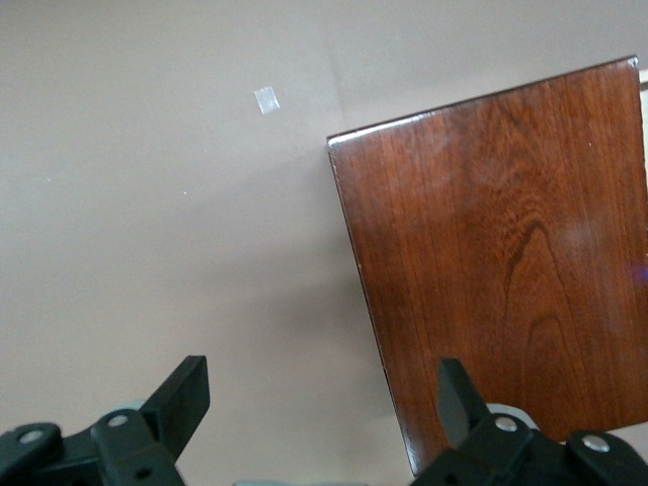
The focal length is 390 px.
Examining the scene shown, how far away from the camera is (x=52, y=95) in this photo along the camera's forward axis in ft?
1.647

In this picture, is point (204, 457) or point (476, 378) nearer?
point (476, 378)

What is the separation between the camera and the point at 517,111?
317 mm

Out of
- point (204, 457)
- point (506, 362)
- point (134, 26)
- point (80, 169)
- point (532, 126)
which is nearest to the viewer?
point (532, 126)

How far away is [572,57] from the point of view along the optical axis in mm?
502

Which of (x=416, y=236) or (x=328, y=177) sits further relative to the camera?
(x=328, y=177)

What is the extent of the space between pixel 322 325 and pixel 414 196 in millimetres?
302

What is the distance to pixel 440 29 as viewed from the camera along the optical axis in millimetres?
493

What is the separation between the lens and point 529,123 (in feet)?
1.046

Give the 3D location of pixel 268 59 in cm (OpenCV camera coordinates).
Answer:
(-7.4, -24.0, 49.7)

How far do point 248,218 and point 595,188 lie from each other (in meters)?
0.397

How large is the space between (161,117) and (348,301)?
355 millimetres

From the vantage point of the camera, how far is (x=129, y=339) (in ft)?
1.887

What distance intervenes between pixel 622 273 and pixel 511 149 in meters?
0.155

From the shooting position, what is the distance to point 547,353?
1.195 ft

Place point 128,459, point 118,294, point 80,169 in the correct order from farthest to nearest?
point 118,294 → point 80,169 → point 128,459

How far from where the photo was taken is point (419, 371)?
1.195 ft

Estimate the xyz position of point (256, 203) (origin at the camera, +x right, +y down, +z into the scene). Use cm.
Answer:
(-9.6, -6.1, 53.6)

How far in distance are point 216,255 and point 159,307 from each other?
0.380ft

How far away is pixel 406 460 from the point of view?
24.83 inches

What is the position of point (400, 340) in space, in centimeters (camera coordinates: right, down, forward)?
(6.7, 8.5, 35.7)

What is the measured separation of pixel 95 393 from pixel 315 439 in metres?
0.345

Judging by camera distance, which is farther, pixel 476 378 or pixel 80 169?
pixel 80 169
